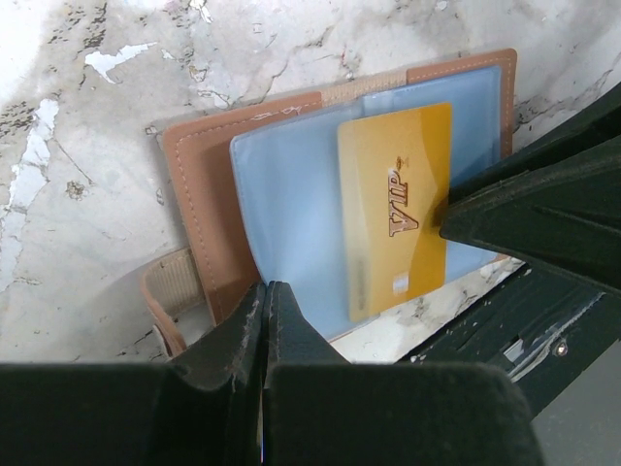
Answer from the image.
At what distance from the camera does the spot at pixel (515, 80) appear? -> About 20.6 cm.
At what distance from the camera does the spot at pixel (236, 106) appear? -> About 14.3 cm.
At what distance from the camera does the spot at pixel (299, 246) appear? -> About 15.3 cm.
